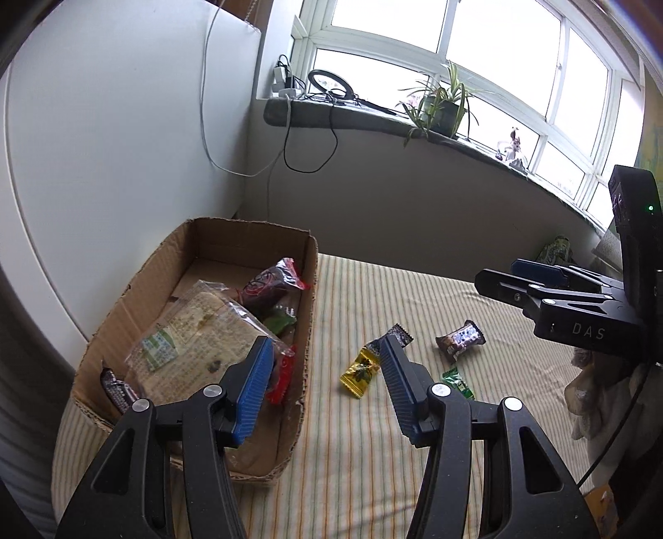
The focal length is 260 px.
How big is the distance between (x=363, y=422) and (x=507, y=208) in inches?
32.09

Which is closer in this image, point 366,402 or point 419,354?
point 366,402

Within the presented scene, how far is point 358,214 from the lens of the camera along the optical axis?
72.1cm

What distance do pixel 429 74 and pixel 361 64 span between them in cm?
37.1

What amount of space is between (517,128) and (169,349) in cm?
116.9

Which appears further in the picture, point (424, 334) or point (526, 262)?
point (424, 334)

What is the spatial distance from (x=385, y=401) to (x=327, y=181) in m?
0.59

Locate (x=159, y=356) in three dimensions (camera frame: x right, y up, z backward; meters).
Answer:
(-0.130, -0.063, -0.160)

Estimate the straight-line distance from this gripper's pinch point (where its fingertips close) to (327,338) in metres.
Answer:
0.14

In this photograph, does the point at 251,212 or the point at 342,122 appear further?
the point at 251,212

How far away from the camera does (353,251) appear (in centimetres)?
79.8

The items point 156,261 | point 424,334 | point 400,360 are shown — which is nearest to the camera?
point 400,360

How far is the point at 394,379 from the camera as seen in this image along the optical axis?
9.2cm

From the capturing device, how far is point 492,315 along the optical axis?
33.7 cm

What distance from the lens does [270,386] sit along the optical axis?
0.19 metres

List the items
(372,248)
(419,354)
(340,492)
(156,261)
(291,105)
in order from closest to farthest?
(340,492) < (156,261) < (419,354) < (291,105) < (372,248)

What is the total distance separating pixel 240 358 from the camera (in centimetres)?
16.3

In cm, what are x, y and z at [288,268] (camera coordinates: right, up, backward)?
(-3.9, 0.7, -26.0)

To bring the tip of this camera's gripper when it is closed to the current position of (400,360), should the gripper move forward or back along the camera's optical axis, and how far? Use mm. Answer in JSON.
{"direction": "back", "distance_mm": 36}

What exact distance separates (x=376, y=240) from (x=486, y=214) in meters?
0.38

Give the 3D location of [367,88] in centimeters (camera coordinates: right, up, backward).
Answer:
(21.7, 98.8, -107.1)

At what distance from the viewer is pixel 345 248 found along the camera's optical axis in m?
0.79

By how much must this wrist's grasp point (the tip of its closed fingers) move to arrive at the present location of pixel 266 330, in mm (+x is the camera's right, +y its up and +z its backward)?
(-44, -5, -51)

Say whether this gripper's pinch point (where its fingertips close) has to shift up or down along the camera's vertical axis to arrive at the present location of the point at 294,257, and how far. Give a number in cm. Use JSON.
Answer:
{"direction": "up", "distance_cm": 5.7}

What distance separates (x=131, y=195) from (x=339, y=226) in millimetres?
588

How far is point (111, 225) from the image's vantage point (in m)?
0.20

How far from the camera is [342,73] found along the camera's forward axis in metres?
1.03
